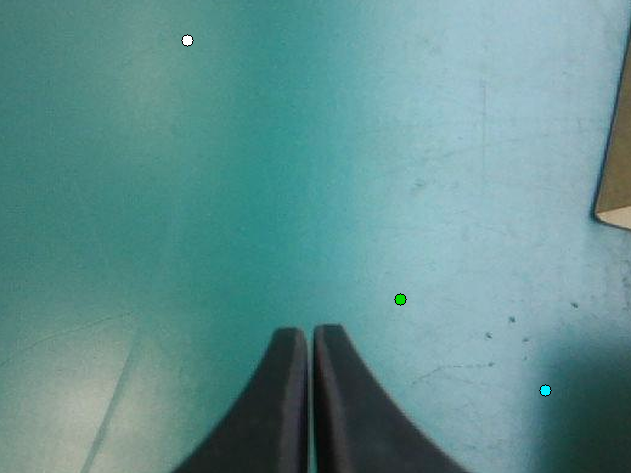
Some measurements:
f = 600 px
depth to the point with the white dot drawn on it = 33.8 centimeters
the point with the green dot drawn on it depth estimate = 29.8 centimeters
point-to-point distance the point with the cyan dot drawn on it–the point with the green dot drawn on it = 7.6 centimeters
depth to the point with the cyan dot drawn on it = 28.4 centimeters
